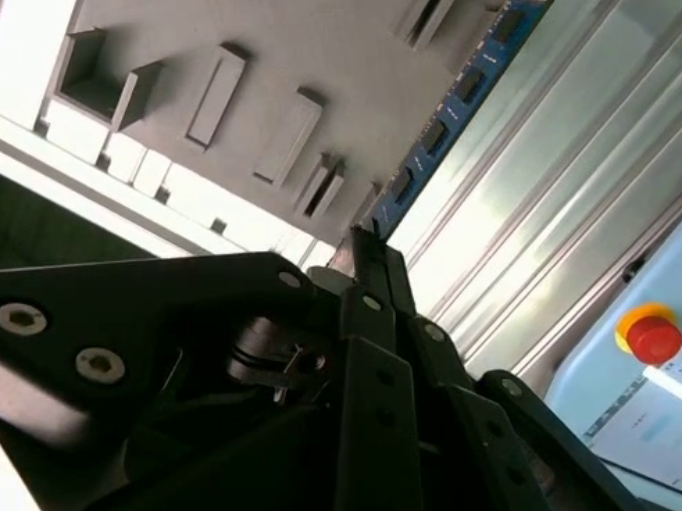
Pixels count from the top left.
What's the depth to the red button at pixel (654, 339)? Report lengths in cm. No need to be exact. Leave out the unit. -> 33
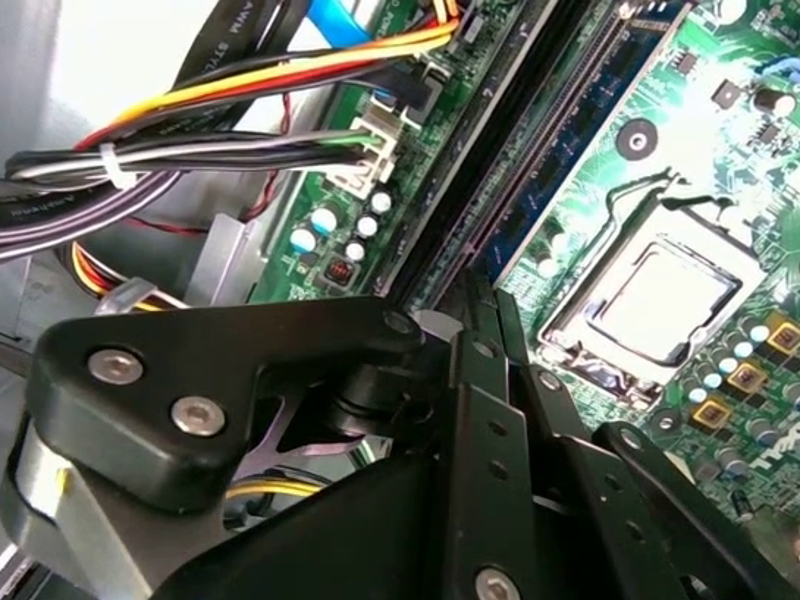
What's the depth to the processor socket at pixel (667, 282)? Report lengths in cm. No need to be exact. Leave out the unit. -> 19
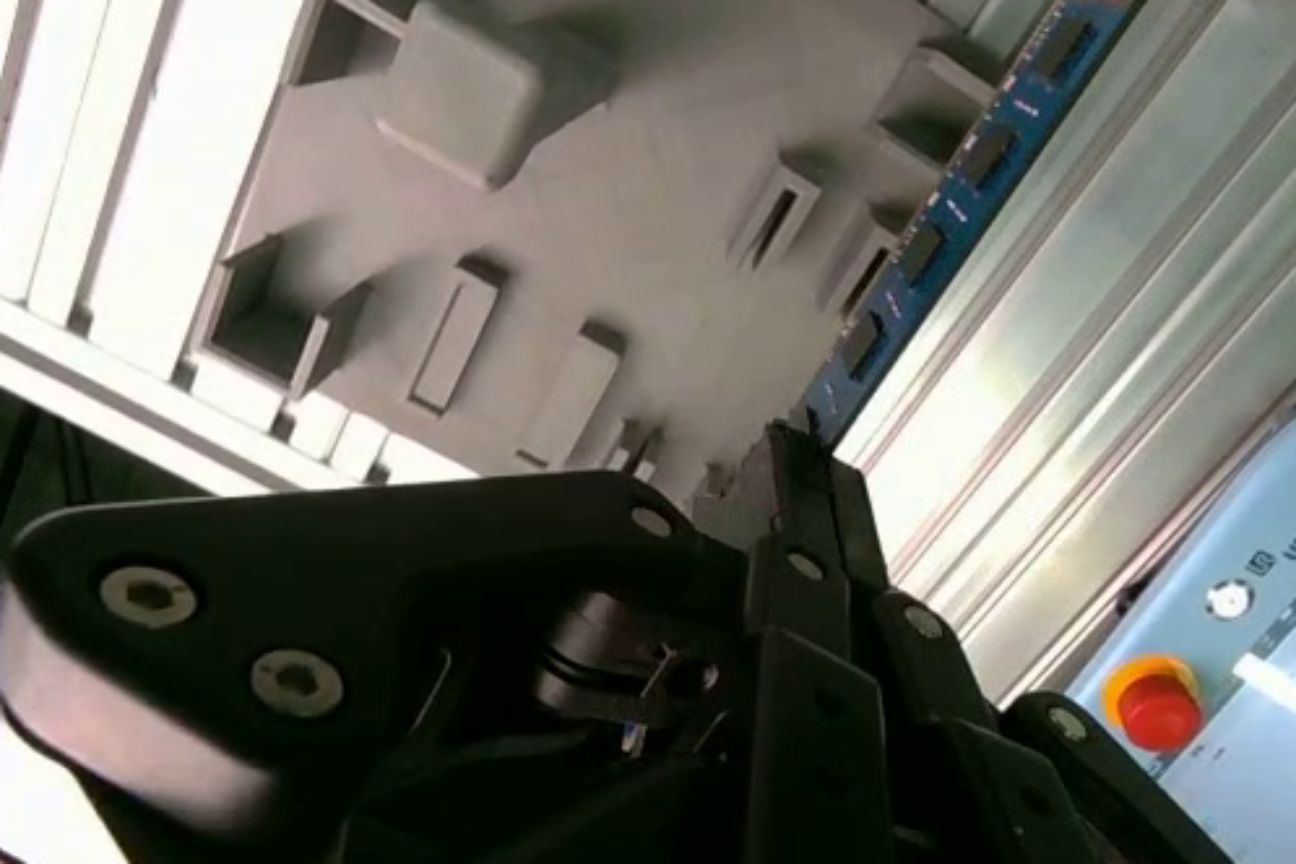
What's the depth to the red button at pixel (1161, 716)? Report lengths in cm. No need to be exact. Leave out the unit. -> 39
